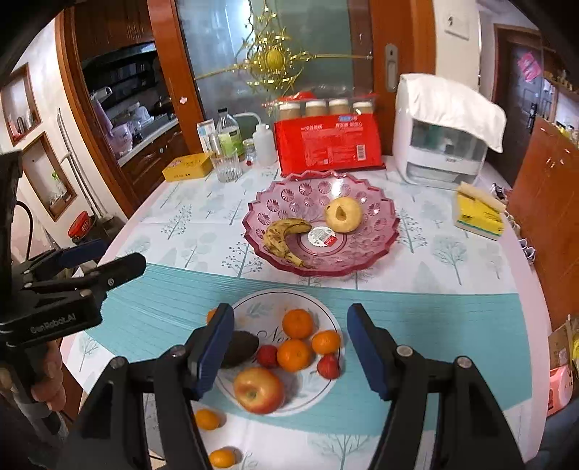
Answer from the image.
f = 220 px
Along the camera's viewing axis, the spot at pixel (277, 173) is 61.6 centimetres out.
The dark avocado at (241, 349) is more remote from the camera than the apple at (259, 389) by 4.9 centimetres.
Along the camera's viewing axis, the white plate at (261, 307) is 35.1 centimetres out.
